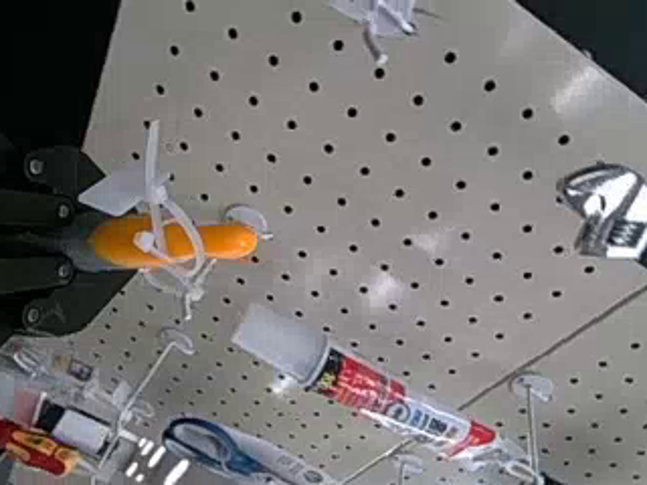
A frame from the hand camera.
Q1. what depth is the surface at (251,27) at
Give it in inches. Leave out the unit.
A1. 10.2

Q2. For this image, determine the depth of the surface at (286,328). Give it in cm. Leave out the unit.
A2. 27.0

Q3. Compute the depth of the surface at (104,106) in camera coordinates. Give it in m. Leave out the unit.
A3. 0.302

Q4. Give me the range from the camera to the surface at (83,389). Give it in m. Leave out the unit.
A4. 0.362

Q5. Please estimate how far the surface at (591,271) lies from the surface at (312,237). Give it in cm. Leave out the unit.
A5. 20.3

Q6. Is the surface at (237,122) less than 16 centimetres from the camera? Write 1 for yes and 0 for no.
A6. 0

